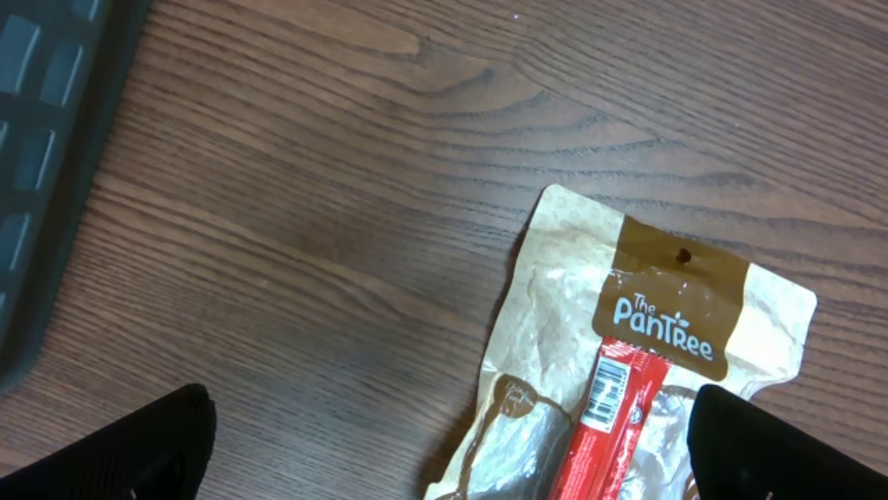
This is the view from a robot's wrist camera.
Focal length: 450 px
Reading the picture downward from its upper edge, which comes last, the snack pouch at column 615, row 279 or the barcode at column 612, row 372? the barcode
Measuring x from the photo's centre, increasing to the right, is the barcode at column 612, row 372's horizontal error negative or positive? positive
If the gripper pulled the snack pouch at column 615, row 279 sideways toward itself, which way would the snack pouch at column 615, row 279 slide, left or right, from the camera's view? left
